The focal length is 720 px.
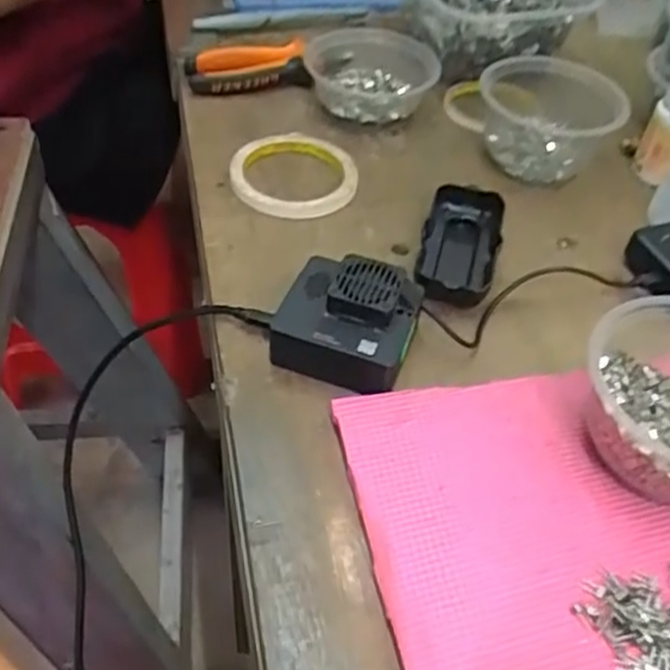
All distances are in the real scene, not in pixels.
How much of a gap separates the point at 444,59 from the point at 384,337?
35.4cm

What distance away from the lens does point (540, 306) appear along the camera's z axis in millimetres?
495

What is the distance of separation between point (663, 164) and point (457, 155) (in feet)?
0.56

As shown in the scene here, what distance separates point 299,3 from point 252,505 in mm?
550

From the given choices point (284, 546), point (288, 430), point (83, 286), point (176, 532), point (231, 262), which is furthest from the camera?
point (176, 532)

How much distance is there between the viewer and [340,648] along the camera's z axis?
1.098 ft

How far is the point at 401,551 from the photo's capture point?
14.10 inches

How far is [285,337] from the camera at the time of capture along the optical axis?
1.391ft

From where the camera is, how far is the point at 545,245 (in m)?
0.53

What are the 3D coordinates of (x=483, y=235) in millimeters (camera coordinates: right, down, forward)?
(108, -72, 529)

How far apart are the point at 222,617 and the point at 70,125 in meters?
0.77

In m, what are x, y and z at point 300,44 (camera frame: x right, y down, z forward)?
(-0.030, -0.250, 0.625)

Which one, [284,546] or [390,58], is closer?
[284,546]

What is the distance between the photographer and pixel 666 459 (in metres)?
0.35

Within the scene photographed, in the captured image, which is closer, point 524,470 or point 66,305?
point 524,470

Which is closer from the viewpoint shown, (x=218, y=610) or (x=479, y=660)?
(x=479, y=660)

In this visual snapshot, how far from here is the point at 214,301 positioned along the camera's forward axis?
471 millimetres

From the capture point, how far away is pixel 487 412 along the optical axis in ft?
1.36

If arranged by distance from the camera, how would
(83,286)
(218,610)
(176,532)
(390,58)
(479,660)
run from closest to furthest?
(479,660), (390,58), (83,286), (176,532), (218,610)

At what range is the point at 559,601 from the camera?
343 mm

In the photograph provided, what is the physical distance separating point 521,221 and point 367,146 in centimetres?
14.7

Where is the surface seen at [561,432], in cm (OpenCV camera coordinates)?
(12.8, 5.5, 41.1)

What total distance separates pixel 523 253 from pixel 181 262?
0.66 meters
